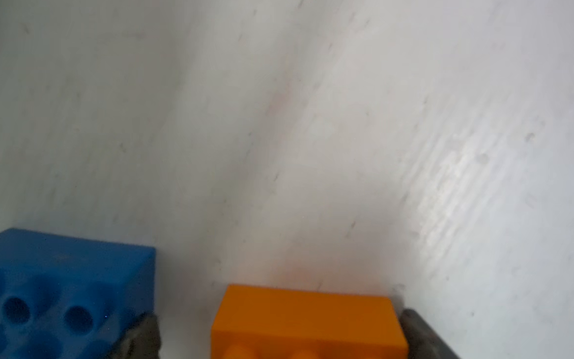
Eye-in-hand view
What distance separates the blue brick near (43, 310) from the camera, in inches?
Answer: Approximately 3.3 inches.
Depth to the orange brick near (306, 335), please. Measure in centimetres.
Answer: Approximately 8.3 centimetres.
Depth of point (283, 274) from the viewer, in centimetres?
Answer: Approximately 10.1 centimetres.
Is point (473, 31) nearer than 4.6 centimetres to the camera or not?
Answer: No.
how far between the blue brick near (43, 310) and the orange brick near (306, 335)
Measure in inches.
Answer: Approximately 2.6 inches.
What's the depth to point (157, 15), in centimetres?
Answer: Approximately 8.5 centimetres.
